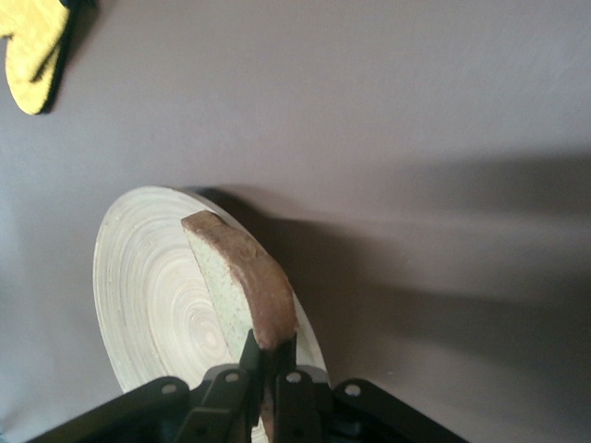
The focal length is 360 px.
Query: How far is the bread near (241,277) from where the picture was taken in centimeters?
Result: 15.3
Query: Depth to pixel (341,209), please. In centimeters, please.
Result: 24.0
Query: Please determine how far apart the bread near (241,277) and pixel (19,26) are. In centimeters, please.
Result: 49.2
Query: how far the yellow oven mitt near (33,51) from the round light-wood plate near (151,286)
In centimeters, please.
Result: 32.0
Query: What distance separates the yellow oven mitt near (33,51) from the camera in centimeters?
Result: 42.2
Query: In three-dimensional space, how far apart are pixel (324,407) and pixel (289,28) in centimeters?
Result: 22.5
